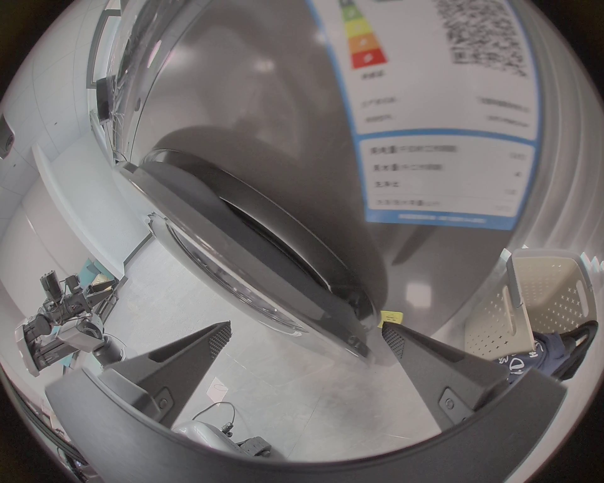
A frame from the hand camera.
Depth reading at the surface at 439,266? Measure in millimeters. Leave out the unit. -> 69
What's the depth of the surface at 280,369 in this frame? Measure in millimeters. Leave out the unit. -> 531
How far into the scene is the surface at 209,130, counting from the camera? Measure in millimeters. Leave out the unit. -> 70
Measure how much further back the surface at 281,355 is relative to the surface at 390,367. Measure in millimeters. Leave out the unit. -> 155
